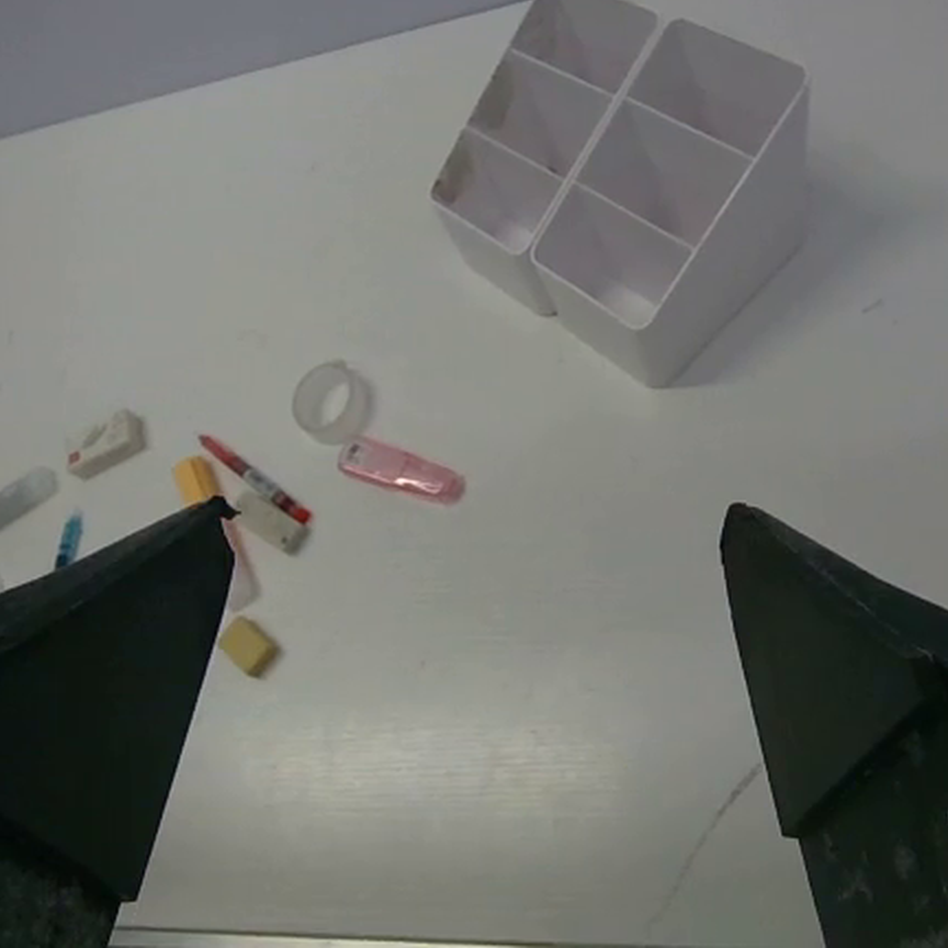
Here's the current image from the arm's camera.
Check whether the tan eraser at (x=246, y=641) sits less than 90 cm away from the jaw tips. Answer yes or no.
Yes.

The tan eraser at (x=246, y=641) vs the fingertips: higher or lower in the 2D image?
Lower.

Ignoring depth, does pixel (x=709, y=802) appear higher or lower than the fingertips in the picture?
Lower.

